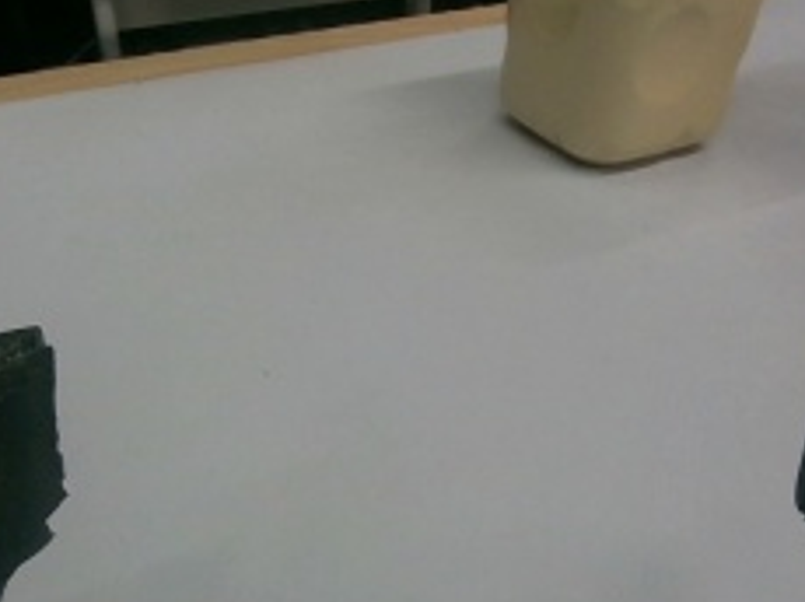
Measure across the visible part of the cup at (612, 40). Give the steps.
Real size: about 9.7 cm
Edge pixels: (509, 40), (747, 40)
Size in pixels = 747 - 509 = 238 px
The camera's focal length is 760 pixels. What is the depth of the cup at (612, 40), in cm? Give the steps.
Depth = focal length * real size / size in pixels = 760 * 9.7 / 238 = 31.0 cm
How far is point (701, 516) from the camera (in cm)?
18.8
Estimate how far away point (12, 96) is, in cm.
43.9
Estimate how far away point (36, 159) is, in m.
0.334
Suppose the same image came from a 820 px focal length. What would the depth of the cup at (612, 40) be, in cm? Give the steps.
Depth = focal length * real size / size in pixels = 820 * 9.7 / 238 = 33.4 cm
